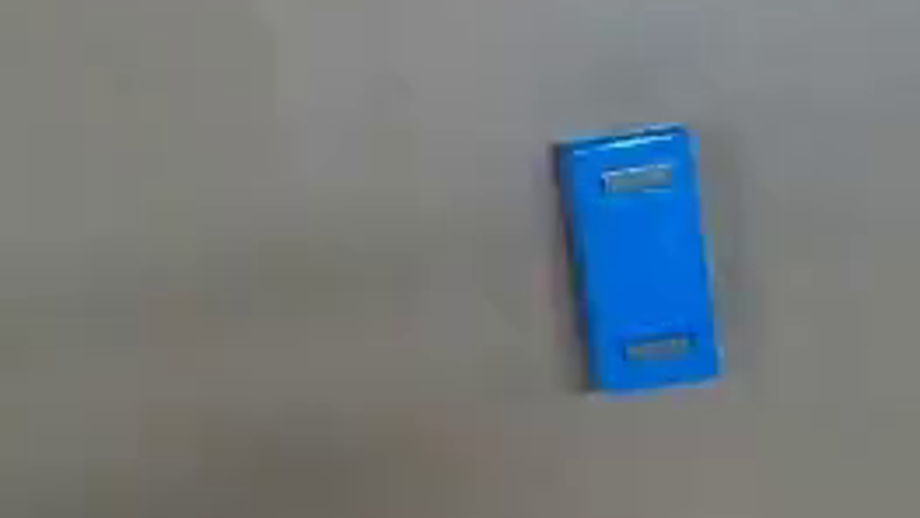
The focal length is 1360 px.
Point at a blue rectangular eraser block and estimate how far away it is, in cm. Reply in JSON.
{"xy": [627, 183], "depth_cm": 56.2}
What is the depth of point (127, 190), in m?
0.59
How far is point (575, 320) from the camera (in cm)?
60.0
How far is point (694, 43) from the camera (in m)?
0.59
